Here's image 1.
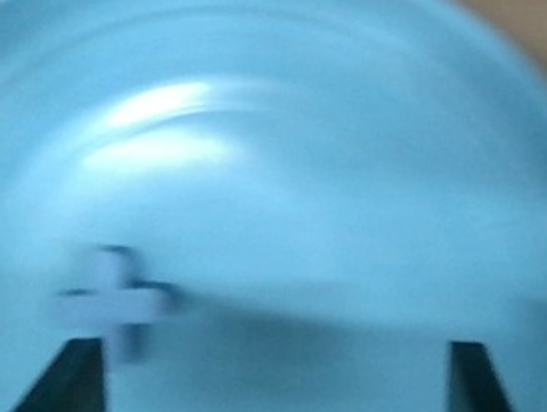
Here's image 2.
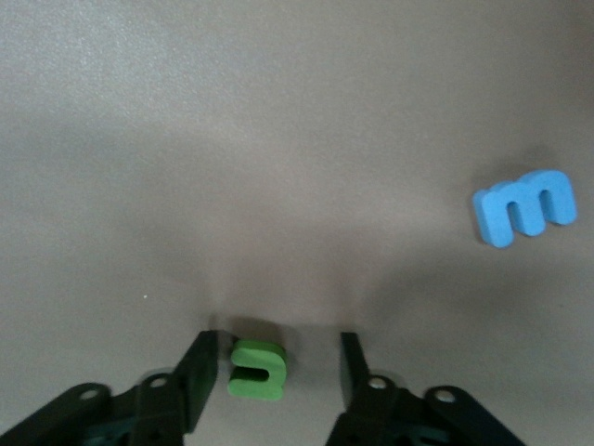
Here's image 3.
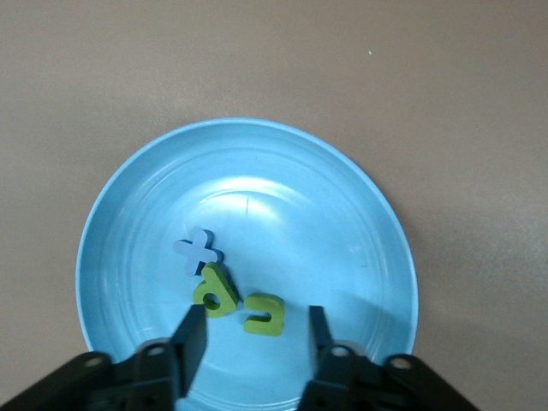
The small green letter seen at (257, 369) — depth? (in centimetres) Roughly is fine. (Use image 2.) Depth: 16 cm.
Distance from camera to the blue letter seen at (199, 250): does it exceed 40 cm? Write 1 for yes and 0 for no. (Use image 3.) 0
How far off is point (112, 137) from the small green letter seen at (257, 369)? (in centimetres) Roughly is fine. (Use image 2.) About 11 cm apart.
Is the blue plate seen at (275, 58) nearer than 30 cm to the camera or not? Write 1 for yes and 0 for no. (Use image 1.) 1
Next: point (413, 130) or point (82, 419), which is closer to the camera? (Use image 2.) Looks like point (82, 419).
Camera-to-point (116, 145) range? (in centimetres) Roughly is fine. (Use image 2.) About 14 cm from the camera.
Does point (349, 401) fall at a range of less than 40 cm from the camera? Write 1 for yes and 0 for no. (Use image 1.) 1
